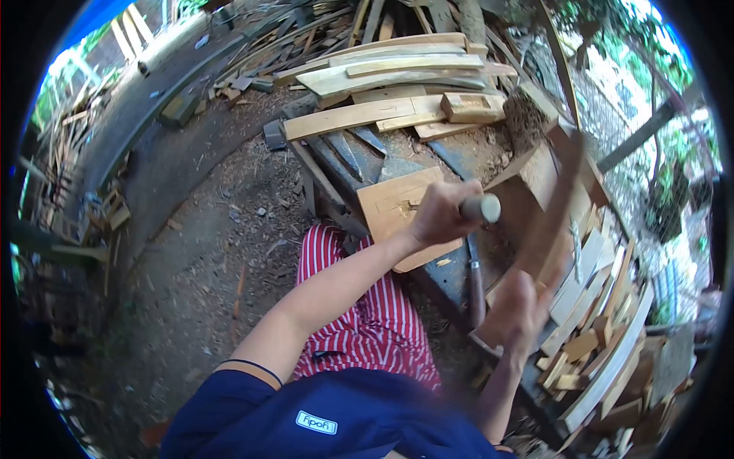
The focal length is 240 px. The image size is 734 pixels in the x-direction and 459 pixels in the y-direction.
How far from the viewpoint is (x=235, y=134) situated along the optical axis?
117.9cm

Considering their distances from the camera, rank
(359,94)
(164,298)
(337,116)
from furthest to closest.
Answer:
(164,298) → (359,94) → (337,116)

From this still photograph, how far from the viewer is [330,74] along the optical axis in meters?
0.48

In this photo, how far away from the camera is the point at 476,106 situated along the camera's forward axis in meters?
0.50

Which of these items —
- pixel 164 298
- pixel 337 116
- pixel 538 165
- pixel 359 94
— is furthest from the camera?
pixel 164 298

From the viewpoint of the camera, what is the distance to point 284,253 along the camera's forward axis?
3.622ft

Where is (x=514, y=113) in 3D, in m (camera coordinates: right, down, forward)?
(0.387, -0.313, 0.482)

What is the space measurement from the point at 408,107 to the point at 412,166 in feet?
0.56

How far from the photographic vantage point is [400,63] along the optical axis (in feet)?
1.53

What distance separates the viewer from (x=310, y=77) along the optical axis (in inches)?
19.04

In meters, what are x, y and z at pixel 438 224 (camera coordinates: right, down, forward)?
(0.086, -0.007, 0.285)

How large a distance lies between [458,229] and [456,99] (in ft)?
1.32

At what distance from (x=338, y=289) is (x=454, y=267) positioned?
0.968 feet

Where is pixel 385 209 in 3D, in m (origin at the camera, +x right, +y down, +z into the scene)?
(0.032, -0.041, 0.462)

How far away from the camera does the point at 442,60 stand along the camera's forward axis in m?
0.48

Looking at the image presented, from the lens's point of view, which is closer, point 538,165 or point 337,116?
point 538,165

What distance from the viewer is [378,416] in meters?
0.18

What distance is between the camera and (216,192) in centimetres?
113.3

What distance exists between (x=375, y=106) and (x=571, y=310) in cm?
68.6

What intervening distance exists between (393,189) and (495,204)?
0.858ft

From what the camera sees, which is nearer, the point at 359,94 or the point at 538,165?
the point at 538,165

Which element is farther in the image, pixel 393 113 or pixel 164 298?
pixel 164 298

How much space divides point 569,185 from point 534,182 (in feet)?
0.67
